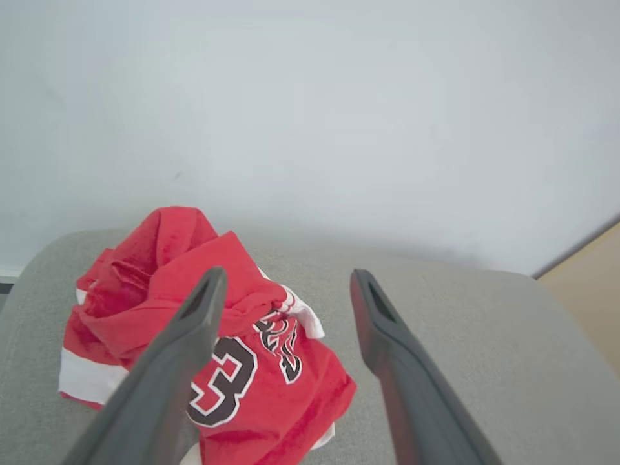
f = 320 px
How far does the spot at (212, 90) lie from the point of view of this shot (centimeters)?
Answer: It's 37.3 centimeters away.
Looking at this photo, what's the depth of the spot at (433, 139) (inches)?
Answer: Depth: 18.9 inches.
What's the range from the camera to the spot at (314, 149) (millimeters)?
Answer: The camera is 458 millimeters from the spot at (314, 149).
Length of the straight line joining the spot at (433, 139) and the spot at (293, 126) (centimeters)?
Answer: The distance is about 20.8 centimeters.
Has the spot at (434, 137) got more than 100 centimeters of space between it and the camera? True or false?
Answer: False
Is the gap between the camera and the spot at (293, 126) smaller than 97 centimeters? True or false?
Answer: True
